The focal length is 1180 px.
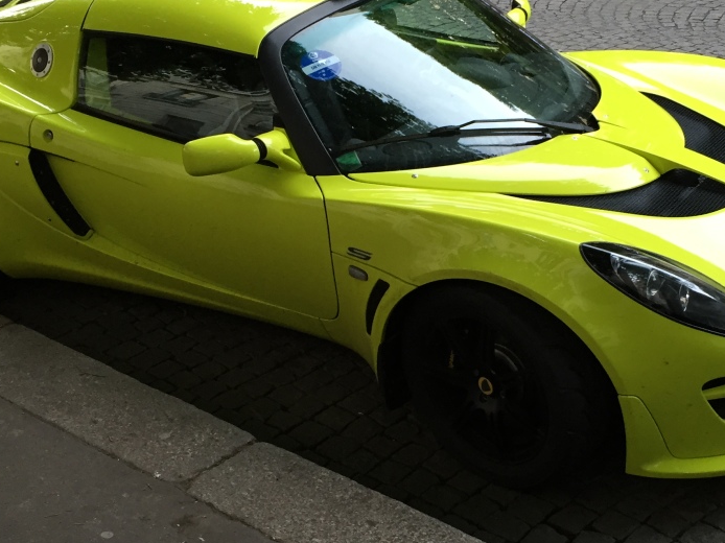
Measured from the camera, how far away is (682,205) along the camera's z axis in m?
3.38

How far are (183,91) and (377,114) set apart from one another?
721mm

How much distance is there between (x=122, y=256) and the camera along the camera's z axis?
14.1 feet

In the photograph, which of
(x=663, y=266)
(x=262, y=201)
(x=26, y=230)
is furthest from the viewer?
(x=26, y=230)

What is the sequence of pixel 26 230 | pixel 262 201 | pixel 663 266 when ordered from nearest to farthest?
pixel 663 266, pixel 262 201, pixel 26 230

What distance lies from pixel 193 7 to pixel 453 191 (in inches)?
46.7

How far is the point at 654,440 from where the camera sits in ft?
10.3

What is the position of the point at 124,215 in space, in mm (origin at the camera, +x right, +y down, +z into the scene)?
(-833, -196, 4184)

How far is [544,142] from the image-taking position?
3.65 m

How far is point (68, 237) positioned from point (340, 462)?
141cm

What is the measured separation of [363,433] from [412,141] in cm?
97

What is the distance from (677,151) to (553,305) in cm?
85

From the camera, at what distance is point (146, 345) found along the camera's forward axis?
4503mm

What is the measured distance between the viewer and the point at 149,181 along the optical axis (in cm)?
401

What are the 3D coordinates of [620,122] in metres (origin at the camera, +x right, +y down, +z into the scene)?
(0.85, -0.49, 3.84)

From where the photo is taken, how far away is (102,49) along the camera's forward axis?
4189mm

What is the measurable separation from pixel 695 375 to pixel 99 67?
2.35 metres

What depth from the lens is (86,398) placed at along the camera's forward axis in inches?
157

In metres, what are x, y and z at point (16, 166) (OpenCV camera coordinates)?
(-1.26, -0.38, 4.36)

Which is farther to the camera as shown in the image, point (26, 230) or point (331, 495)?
point (26, 230)

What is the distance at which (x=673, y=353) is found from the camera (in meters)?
3.04

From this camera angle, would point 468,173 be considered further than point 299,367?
No

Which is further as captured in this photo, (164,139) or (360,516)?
(164,139)
